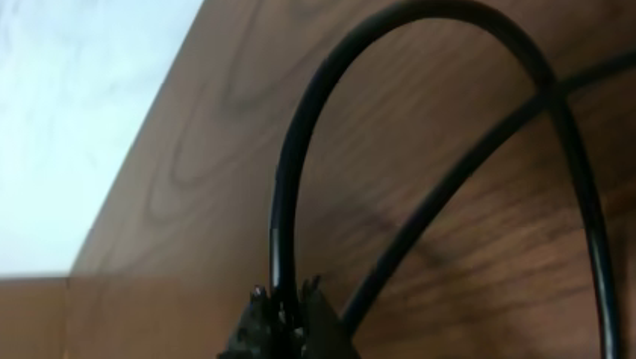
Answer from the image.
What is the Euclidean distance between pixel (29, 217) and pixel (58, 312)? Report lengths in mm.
Estimated: 284 mm.

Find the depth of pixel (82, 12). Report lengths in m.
0.35 m.

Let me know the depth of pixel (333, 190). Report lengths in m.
Pixel (333, 190) sits about 0.23 m away.

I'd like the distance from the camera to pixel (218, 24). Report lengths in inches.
Roughly 14 in from the viewpoint.

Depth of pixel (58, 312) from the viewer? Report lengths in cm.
Maybe 84 cm.

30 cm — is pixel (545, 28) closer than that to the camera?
Yes

